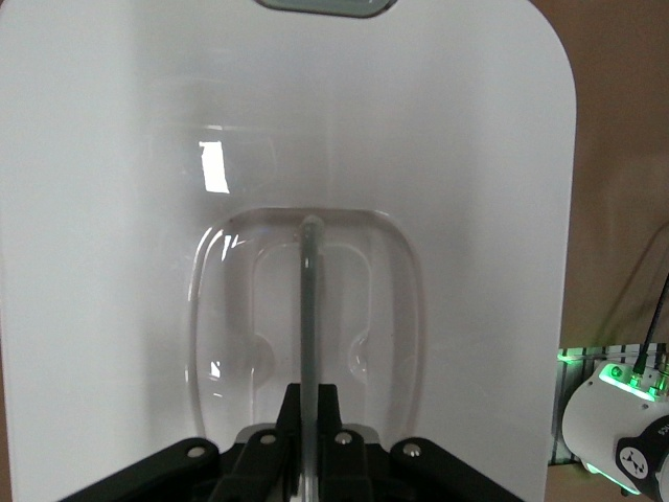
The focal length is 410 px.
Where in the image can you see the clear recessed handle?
(308, 303)

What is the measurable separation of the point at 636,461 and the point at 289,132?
62.5 centimetres

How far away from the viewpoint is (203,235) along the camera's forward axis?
0.181 m

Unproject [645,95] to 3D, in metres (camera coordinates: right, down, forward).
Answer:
(0.460, -0.239, 0.601)

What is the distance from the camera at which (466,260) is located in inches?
7.86

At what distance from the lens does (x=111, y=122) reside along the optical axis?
0.169 meters

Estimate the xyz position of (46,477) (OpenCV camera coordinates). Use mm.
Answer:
(-127, 96, 175)

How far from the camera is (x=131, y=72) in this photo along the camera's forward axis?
0.168 metres

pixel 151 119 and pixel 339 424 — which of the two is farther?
pixel 151 119

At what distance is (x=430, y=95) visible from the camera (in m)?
0.188

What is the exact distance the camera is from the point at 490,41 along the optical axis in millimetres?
188

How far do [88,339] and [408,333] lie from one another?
14.6 cm

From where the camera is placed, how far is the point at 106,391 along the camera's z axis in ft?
0.585

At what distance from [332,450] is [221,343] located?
0.317ft

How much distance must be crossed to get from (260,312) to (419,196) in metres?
0.093

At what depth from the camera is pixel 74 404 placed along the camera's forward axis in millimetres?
175

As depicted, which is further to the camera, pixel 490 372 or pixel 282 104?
pixel 490 372

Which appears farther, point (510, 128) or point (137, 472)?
point (510, 128)
